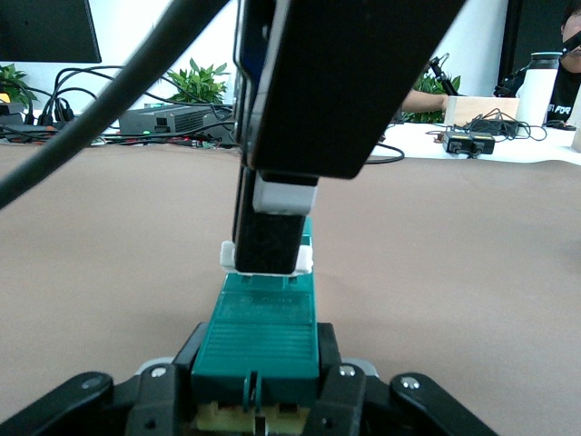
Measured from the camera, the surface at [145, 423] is 9 cm away.
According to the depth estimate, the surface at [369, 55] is 8 cm from the camera.
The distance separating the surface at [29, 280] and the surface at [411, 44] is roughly 25 cm.
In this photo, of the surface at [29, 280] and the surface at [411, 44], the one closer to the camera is the surface at [411, 44].
